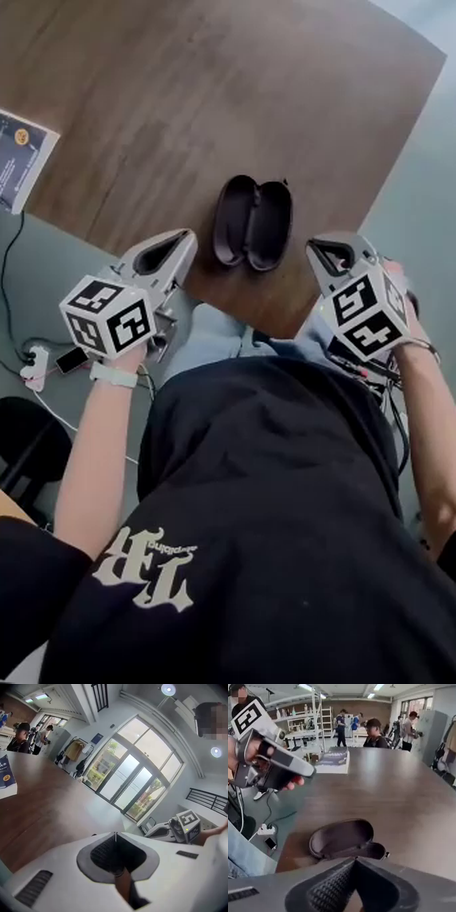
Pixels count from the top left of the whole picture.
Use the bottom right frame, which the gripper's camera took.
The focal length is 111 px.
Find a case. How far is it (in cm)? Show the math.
Position in the image: (343, 839)
Edge pixels: (309, 839), (372, 839)
Size in the image = 372 − 309 = 63 px
Actual size ≈ 16.3 cm
Distance = focal length × actual size ÷ size in the image = 111 × 16.3 ÷ 63 = 28.7 cm
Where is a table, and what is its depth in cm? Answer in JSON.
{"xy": [376, 789], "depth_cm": 49.0}
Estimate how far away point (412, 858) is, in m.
0.266
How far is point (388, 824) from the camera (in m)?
0.348
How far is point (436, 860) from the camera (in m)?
0.254
